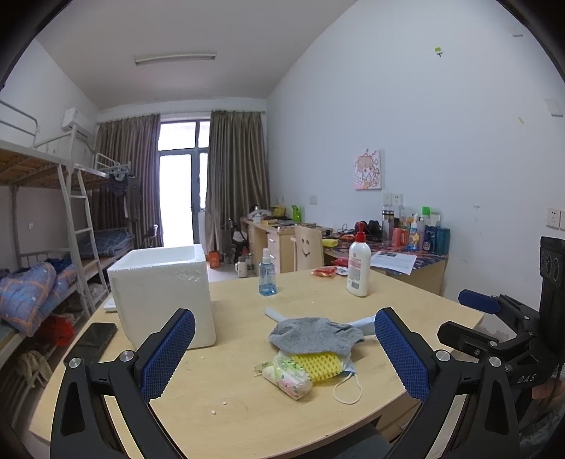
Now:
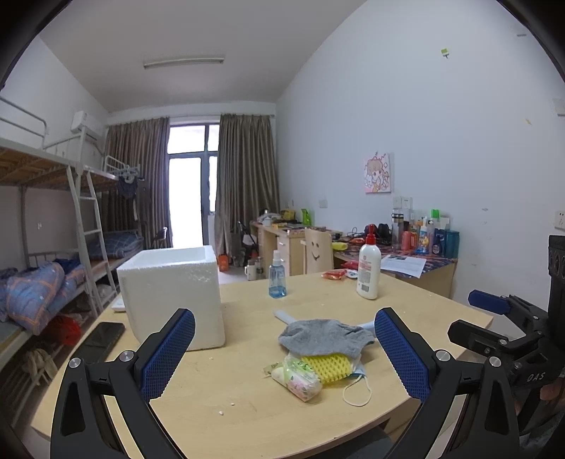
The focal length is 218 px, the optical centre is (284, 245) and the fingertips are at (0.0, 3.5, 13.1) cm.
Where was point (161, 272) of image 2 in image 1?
[151, 272]
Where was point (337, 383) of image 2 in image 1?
[327, 381]
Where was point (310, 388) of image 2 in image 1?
[301, 387]
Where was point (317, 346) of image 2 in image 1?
[307, 345]
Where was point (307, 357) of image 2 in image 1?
[298, 355]
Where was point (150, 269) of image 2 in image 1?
[141, 269]
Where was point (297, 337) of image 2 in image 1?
[287, 335]
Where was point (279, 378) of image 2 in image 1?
[270, 377]
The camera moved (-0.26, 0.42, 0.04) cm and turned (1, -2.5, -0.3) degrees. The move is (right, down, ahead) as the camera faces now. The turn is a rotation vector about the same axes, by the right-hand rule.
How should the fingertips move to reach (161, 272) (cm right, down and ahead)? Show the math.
Same point in image 1: (151, 272)
Lens distortion: too large to triangulate
Estimated depth: about 29.9 cm
Right of the camera: about -19.2 cm
Down from the camera: about 4.1 cm
Offset = (right, down, depth) - fingertips = (-19.2, 4.1, 29.9) - (0.0, 3.5, 13.1) = (-19.2, 0.6, 16.8) cm
Between the fingers? no
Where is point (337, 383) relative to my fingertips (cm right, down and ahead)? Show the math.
Same point in image 1: (327, 381)
Lens distortion: too large to triangulate
Estimated depth: about 26.4 cm
Right of the camera: about 7.7 cm
Down from the camera: about 20.0 cm
Offset = (right, down, depth) - fingertips = (7.7, 20.0, 26.4) - (0.0, 3.5, 13.1) = (7.7, 16.5, 13.3) cm
Between the fingers? no
